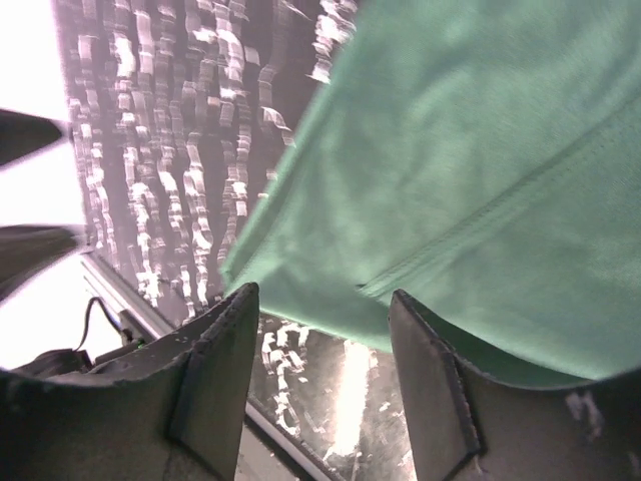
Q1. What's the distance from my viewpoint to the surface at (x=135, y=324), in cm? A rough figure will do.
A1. Approx. 55 cm.

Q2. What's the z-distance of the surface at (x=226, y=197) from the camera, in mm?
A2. Approx. 321 mm.

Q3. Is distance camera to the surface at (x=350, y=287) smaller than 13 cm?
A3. No.

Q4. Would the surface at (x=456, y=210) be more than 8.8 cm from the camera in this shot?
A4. Yes.

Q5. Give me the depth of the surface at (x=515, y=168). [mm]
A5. Approx. 161 mm.

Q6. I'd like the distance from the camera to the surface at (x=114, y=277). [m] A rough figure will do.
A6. Approx. 0.60 m.

